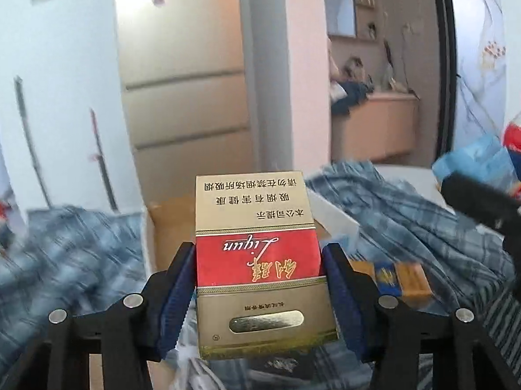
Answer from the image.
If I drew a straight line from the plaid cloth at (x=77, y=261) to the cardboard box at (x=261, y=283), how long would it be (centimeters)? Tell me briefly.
Around 30.0 centimeters.

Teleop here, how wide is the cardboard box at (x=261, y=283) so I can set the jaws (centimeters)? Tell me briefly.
It's about 5.2 centimeters across.

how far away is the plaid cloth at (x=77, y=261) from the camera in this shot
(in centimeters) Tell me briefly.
Looks like 28.0 centimeters.

